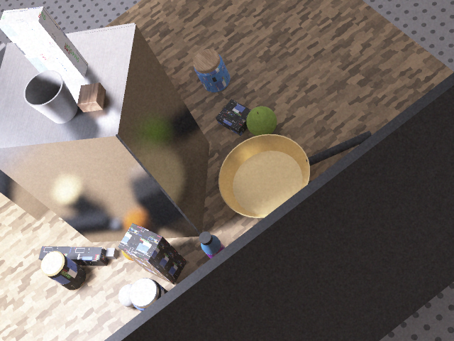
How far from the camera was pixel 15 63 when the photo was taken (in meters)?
1.401

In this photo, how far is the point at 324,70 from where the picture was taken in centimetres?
178.0

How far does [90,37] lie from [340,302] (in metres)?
0.871

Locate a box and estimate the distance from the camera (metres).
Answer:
(79, 254), 1.672 metres

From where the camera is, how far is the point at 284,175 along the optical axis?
165.6 centimetres

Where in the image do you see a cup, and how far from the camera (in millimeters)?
(47,90), 1274 millimeters

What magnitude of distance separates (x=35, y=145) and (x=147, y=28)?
0.890m

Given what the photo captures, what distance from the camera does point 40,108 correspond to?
1212 mm

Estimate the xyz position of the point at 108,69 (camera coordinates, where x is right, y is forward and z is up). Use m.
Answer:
(-0.244, 1.310, 0.206)

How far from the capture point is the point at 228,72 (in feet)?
6.044

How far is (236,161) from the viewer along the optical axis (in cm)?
170.0

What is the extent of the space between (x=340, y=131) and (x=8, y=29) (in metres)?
0.865

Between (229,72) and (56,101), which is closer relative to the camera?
(56,101)

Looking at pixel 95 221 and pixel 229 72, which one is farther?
pixel 229 72

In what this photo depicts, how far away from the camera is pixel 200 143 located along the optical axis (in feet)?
5.567

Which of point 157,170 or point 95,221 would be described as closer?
point 157,170

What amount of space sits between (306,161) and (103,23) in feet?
6.093

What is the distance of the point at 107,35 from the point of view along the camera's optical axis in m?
1.359

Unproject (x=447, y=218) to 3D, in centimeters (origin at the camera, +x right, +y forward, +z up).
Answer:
(55.6, 161.2, -12.1)
